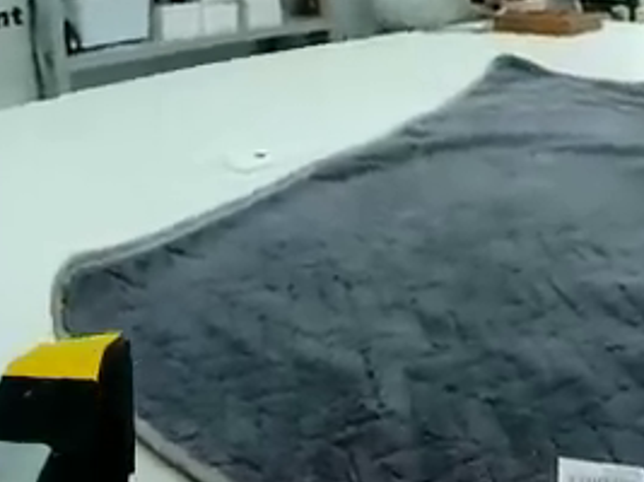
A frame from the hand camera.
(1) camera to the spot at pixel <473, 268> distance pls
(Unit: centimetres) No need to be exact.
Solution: About 25 centimetres from the camera.
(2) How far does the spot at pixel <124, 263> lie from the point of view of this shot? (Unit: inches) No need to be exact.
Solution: Depth: 10 inches.
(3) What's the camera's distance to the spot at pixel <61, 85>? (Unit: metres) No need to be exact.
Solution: About 1.78 metres from the camera.
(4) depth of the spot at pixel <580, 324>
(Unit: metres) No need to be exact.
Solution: About 0.20 metres from the camera.
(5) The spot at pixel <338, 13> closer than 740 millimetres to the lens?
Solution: Nope.
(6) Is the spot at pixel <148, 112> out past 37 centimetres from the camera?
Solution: Yep.
